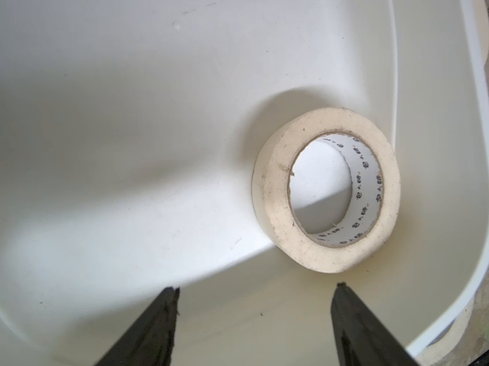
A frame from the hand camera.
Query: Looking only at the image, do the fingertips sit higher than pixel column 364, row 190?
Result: No.
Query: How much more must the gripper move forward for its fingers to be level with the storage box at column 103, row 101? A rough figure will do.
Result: 11 centimetres forward.
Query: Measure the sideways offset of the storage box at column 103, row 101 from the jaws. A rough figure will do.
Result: About 11 centimetres to the left, I think.
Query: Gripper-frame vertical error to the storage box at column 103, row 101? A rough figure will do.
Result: Move the gripper 5 centimetres up.
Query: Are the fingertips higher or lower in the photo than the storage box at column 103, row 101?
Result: In the photo, the fingertips appear lower than the storage box at column 103, row 101.
